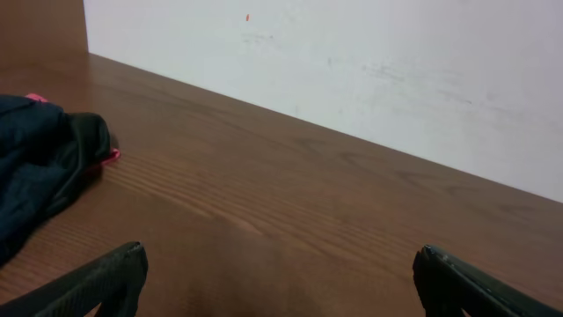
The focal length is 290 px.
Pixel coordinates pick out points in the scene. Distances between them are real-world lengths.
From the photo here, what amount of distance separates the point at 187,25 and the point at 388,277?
0.572 metres

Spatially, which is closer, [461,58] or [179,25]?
[461,58]

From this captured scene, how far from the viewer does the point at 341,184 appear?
0.451 meters

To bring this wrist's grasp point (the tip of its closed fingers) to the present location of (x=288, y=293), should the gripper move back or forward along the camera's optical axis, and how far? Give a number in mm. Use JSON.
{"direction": "forward", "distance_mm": 178}

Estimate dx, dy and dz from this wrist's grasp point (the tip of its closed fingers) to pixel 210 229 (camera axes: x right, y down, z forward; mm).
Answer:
(-79, 44, 218)

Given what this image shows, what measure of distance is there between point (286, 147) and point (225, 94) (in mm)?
219

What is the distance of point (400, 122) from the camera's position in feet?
1.919

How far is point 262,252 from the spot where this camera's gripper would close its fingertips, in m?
0.222

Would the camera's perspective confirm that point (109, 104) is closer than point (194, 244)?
No

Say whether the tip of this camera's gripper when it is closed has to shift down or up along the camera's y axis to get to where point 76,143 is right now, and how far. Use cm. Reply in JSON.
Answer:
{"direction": "up", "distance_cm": 5.1}

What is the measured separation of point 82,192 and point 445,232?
0.474 meters

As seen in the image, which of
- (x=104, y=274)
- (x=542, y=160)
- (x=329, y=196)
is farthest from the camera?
(x=542, y=160)

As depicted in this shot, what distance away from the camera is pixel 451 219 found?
444 millimetres

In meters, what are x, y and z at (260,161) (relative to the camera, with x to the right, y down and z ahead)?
(-0.036, 0.004, 0.450)

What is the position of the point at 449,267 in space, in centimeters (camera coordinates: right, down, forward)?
(4.5, 3.0, 7.8)

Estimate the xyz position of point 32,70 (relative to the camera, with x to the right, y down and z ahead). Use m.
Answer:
(-0.454, -0.158, 0.510)

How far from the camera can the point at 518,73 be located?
1.659 feet

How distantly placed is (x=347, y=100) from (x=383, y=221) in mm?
277

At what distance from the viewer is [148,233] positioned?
0.949ft

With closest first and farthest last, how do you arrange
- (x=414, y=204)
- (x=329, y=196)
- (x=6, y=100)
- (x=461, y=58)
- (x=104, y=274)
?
(x=104, y=274), (x=6, y=100), (x=329, y=196), (x=414, y=204), (x=461, y=58)

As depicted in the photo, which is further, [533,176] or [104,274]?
[533,176]

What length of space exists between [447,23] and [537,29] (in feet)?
0.466

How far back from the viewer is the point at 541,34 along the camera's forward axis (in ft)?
1.555

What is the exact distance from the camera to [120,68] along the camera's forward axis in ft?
2.029

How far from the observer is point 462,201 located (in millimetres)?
503

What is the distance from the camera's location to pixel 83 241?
263 mm

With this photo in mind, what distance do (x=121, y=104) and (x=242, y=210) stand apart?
0.311 metres
